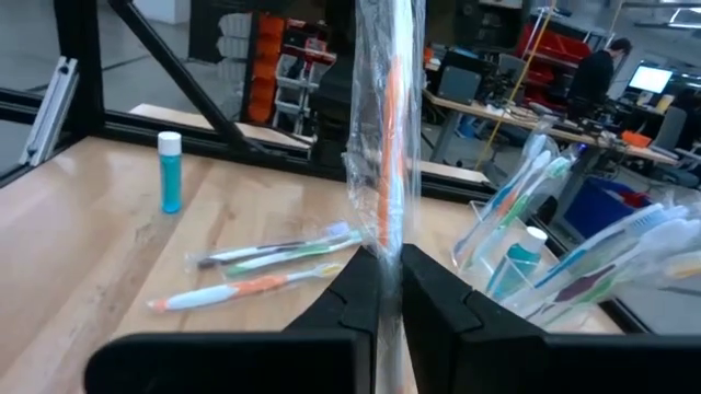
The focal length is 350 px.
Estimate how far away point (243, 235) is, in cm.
40.7
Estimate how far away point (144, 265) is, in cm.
33.1
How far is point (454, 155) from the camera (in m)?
3.448
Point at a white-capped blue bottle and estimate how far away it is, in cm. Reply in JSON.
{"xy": [169, 137], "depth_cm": 37.8}
